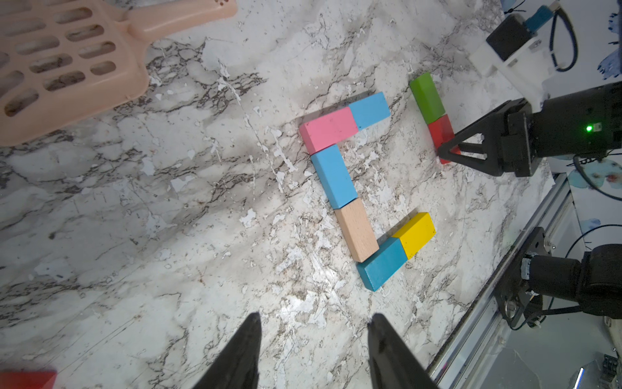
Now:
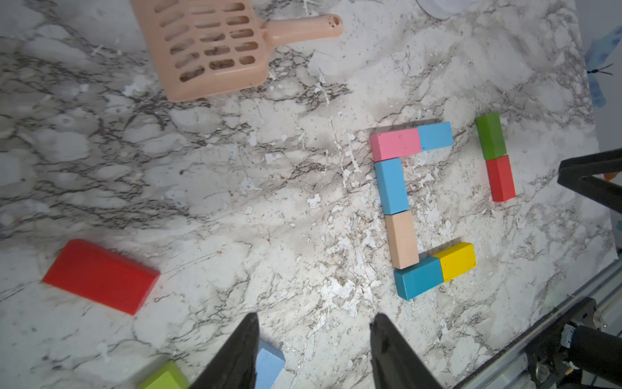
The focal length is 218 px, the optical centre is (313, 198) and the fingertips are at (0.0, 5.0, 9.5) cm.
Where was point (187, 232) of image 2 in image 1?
[83, 308]
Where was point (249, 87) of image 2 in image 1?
[125, 102]
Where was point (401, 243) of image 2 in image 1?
[356, 235]
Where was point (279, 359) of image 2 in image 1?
out of view
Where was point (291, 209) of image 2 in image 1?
[222, 236]
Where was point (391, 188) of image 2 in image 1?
[333, 180]
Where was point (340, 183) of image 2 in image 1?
[275, 190]
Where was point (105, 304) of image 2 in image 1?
out of view
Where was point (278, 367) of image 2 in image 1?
out of view
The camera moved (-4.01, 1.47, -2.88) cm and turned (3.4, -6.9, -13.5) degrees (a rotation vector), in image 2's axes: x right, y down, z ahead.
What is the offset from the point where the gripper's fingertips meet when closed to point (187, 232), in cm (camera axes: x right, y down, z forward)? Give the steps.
In image 1: (83, 308)
Lens distortion: small
With the camera's turn undone = (83, 308) rotated by (-3.4, 6.9, 13.5) degrees = (110, 261)
Disparity in x = 110 - 187 = -77 px
Pixels from centre = 110 - 313 = -203 px
Depth = (focal length · move right - pixels from centre · move ahead) / disparity = (218 · (-4.01) - (-203) · (-2.88)) / (-77) = (-874.18 - 584.64) / (-77) = -1458.82 / (-77) = 18.9 cm
Right of the camera ≈ -10.9 cm
Down from the camera ≈ 2.8 cm
From the fingertips = (right, down, depth) - fingertips = (-10.9, 2.8, 18.9) - (0.0, 5.0, 9.5) = (-10.9, -2.2, 9.4) cm
Between the fingers? no
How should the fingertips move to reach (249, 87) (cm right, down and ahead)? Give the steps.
In image 1: (125, 102)
Lens distortion: small
With the camera's turn undone = (125, 102) rotated by (-3.4, 6.9, 13.5) degrees = (193, 90)
Disparity in x = 193 - 249 = -56 px
Pixels from centre = 193 - 313 = -120 px
Depth = (focal length · move right - pixels from centre · move ahead) / disparity = (218 · (-4.01) - (-120) · (-2.88)) / (-56) = (-874.18 - 345.6) / (-56) = -1219.78 / (-56) = 21.8 cm
Right of the camera ≈ -6.5 cm
Down from the camera ≈ -10.4 cm
From the fingertips = (right, down, depth) - fingertips = (-6.5, -10.4, 21.8) - (0.0, 5.0, 9.5) = (-6.5, -15.4, 12.3) cm
Between the fingers? no
